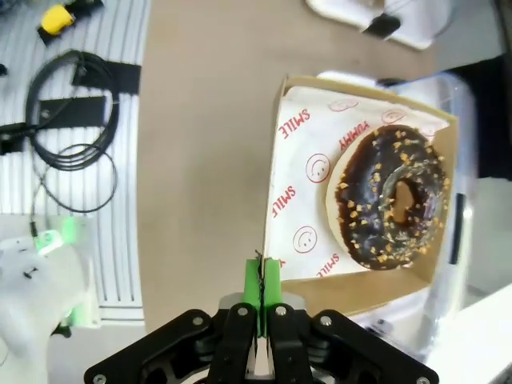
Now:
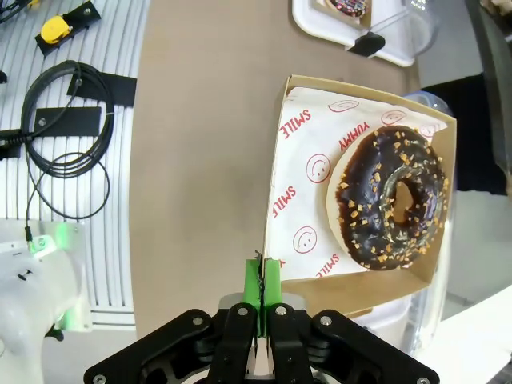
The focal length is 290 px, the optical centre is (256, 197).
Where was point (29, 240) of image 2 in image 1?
[34, 236]
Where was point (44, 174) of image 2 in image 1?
[49, 168]
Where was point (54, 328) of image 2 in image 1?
[60, 325]
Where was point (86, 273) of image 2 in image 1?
[95, 267]
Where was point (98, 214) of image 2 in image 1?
[105, 207]
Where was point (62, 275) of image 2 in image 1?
[69, 271]
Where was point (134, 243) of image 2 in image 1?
[142, 236]
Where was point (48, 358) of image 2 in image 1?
[57, 354]
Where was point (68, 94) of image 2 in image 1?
[72, 84]
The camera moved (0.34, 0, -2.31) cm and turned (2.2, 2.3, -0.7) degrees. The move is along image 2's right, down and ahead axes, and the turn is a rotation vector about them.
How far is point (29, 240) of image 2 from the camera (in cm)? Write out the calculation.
In image 1: (34, 236)
Lens distortion: too large to triangulate
Depth ≈ 42.3 cm
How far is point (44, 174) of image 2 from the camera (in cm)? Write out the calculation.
In image 1: (49, 168)
Lens distortion: too large to triangulate
Depth ≈ 47.4 cm
